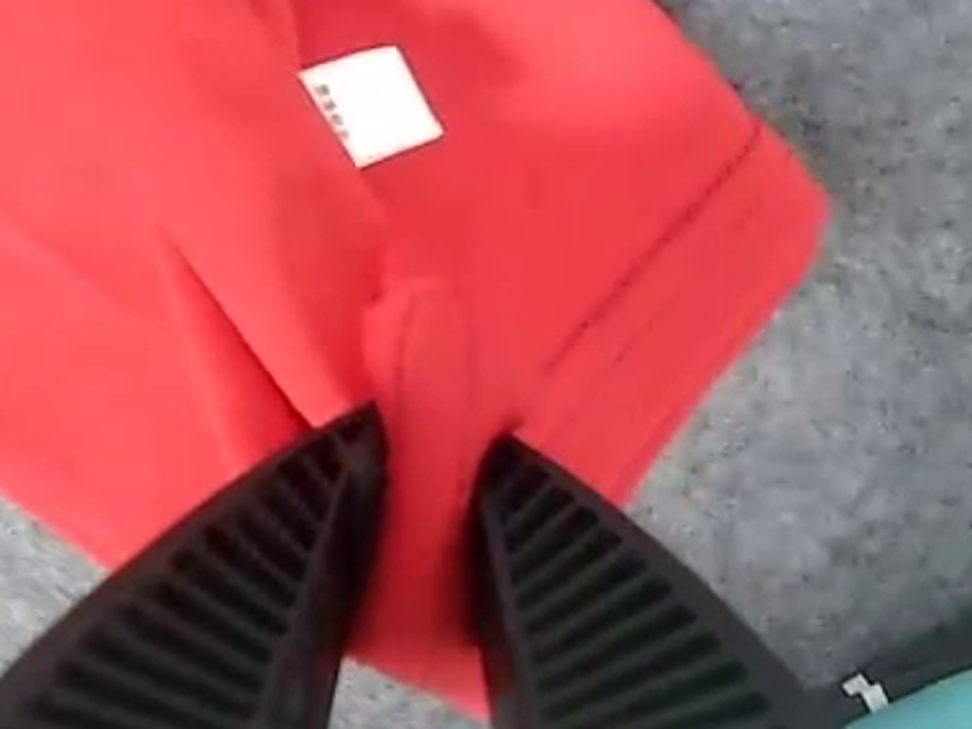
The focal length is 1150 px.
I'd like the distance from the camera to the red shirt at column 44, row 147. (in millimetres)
183 millimetres

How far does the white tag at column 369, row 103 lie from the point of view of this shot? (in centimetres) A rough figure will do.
18 centimetres

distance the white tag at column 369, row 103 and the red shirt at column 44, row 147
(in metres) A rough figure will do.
0.05 metres

